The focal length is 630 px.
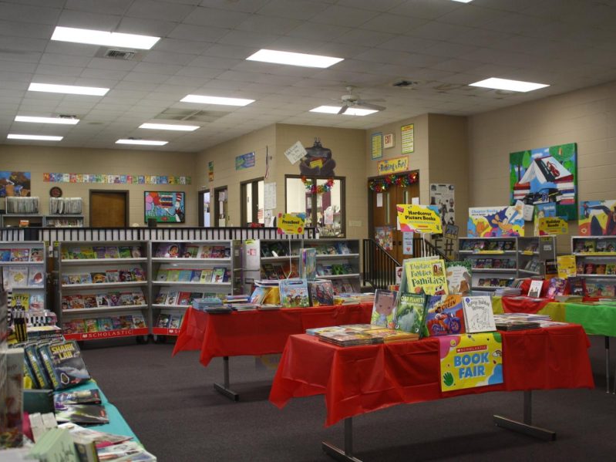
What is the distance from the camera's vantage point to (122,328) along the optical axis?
865 centimetres

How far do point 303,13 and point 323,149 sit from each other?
672 cm

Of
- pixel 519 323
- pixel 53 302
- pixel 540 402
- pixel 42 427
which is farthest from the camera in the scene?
pixel 53 302

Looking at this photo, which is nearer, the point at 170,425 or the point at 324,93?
the point at 170,425

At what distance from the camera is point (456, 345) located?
3881 mm

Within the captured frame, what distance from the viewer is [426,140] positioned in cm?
1193

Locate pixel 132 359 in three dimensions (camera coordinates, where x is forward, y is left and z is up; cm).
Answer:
(754, 211, -154)

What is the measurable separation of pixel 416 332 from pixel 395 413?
142cm

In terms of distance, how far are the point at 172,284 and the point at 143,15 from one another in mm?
3770

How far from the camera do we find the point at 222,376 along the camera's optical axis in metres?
6.53

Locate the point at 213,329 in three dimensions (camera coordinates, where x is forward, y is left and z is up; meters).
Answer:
(5.45, 0.82, -0.85)

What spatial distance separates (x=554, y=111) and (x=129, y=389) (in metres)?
8.13

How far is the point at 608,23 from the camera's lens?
7.06 meters

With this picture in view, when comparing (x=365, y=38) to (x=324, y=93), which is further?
(x=324, y=93)

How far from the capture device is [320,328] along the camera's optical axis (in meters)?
4.09

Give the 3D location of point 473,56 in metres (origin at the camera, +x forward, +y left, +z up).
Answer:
(8.34, -2.18, 2.30)

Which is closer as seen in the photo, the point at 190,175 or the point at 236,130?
the point at 236,130

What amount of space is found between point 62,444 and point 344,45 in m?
6.82

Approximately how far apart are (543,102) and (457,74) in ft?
7.74

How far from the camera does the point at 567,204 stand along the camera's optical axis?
1025cm

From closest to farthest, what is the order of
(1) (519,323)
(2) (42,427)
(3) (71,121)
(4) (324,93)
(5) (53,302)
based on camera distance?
1. (2) (42,427)
2. (1) (519,323)
3. (5) (53,302)
4. (4) (324,93)
5. (3) (71,121)

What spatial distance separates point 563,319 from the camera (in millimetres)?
5742

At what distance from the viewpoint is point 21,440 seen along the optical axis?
1.58m
